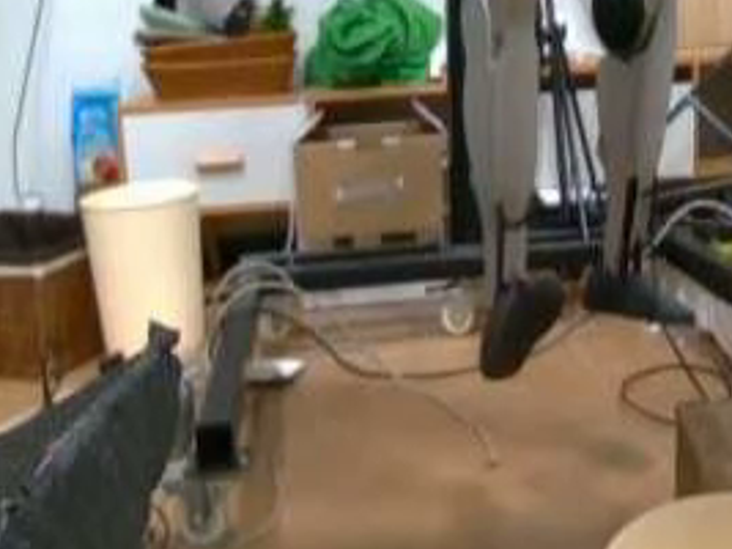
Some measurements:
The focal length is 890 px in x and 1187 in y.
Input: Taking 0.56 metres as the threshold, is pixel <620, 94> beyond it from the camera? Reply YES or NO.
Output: YES.
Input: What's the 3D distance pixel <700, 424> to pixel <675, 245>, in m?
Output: Around 1.04 metres.
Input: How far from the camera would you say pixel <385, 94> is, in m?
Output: Around 2.27 metres.
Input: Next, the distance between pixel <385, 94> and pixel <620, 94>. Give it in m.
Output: Around 1.06 metres.
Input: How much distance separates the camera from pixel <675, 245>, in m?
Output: Around 1.88 metres.
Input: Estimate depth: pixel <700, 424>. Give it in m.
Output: Around 0.90 metres.
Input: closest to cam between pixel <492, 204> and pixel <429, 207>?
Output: Pixel <492, 204>.
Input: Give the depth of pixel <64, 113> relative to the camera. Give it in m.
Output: Around 2.60 metres.
